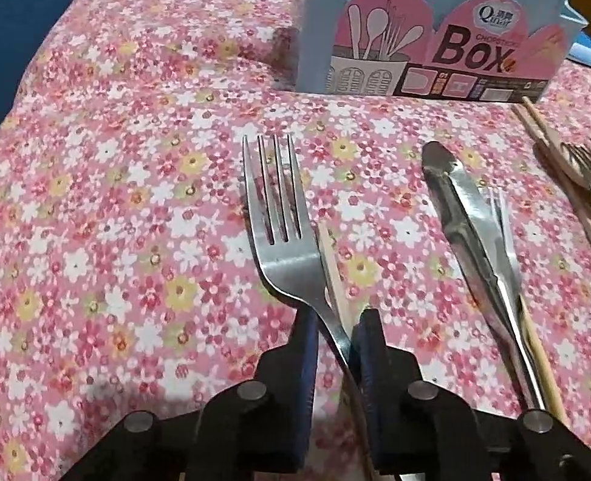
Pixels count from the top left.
How far off is the steel fork at [282, 226] from the pale chopstick at [335, 281]?
Options: 5 centimetres | 3 centimetres | 8 centimetres
3 centimetres
Let me check the distance from the light blue utensil box at [435, 20] to the steel knife at [472, 221].
Options: 11 centimetres | 24 centimetres | 37 centimetres | 16 centimetres
11 centimetres
does the small fork at [509, 253] exceed 7 centimetres in distance from the camera
Options: No | Yes
Yes
i need the depth for the light blue utensil box at [435, 20]
Options: 23 centimetres | 16 centimetres
16 centimetres
In this picture, how far from the camera is the pale chopstick at [335, 281]?
Options: 29 centimetres | 14 centimetres | 60 centimetres | 7 centimetres
14 centimetres
Check which of point [207, 249] and point [457, 93] is farther from the camera.
Options: point [457, 93] | point [207, 249]
point [457, 93]
For this image, is the steel fork at [282, 226] less than 10 centimetres away from the camera?
Options: No | Yes
No
